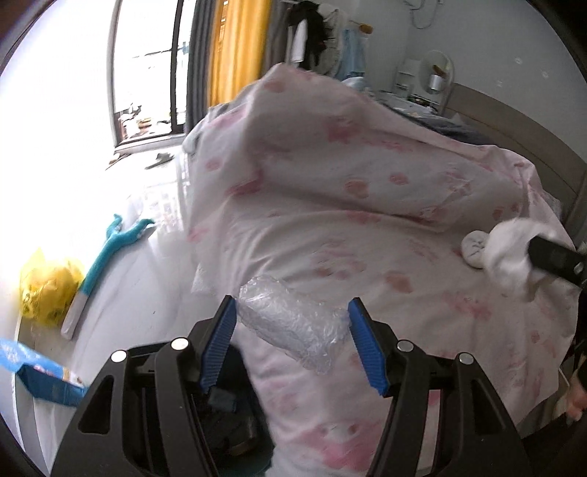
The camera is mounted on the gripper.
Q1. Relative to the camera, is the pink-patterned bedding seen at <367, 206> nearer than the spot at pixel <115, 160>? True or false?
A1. True

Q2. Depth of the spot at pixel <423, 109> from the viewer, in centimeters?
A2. The spot at pixel <423, 109> has a depth from the camera of 157.3 cm.

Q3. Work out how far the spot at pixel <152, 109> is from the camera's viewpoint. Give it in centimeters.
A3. The z-distance from the camera to the spot at pixel <152, 109> is 195.8 cm.

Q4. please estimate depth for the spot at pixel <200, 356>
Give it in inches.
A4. The depth of the spot at pixel <200, 356> is 2.7 in.

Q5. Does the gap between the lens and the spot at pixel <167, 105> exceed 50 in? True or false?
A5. True

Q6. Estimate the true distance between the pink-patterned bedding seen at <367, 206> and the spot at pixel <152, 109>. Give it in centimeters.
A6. Going straight from the pink-patterned bedding seen at <367, 206> to the spot at pixel <152, 109> covers 288.6 cm.

